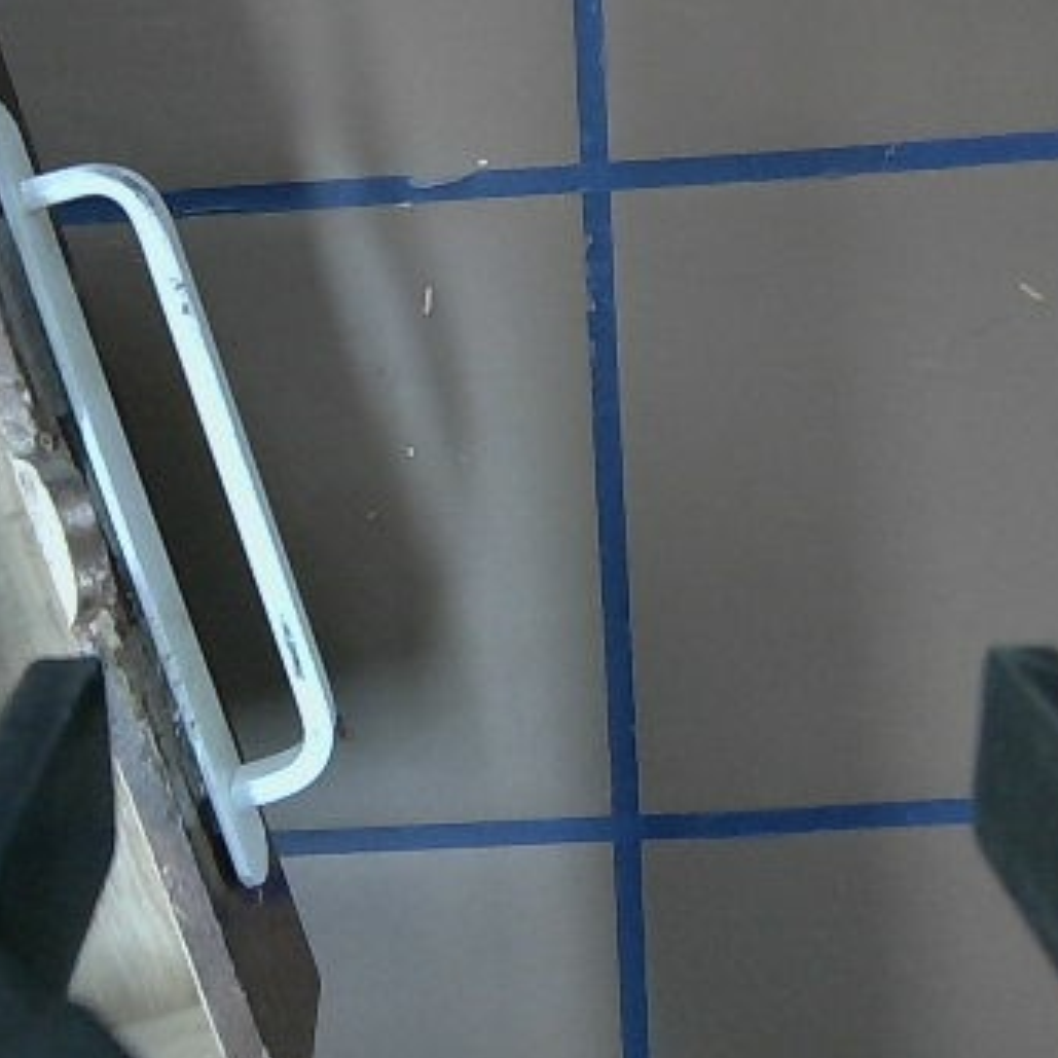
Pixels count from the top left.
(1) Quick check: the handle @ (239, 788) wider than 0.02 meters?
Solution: Yes.
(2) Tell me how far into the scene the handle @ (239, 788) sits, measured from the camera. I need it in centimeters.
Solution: 35.4
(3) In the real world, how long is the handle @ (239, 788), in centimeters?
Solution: 16.1
